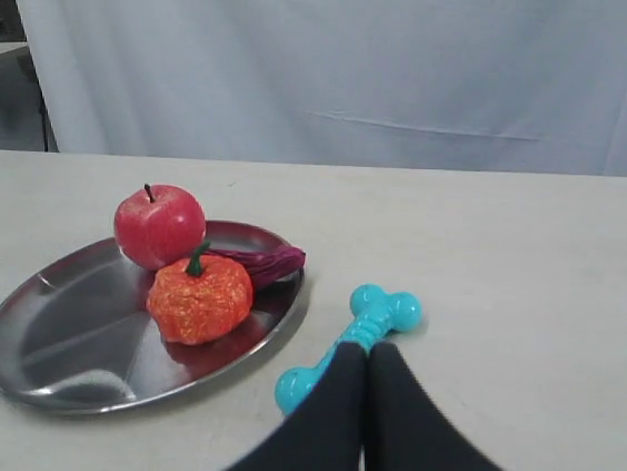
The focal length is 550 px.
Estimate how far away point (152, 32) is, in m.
0.919
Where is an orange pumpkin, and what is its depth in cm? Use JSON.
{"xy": [201, 298], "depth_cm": 40.8}
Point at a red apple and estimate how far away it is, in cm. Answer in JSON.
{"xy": [159, 226], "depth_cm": 49.0}
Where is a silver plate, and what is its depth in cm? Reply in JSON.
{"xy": [78, 335], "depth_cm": 45.1}
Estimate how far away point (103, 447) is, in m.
0.355
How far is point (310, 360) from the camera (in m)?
0.409
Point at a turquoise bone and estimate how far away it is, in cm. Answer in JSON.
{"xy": [372, 317], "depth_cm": 40.7}
